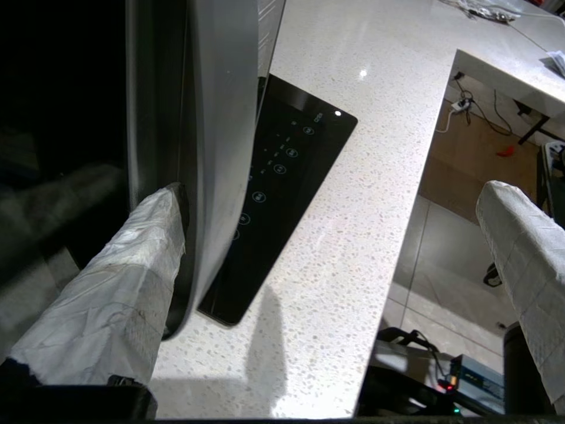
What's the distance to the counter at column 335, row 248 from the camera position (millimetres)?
346
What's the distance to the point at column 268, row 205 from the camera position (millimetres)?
348
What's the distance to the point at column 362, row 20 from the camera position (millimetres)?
679
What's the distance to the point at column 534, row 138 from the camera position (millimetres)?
2129
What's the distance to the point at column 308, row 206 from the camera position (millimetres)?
365
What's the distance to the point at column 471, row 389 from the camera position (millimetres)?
855
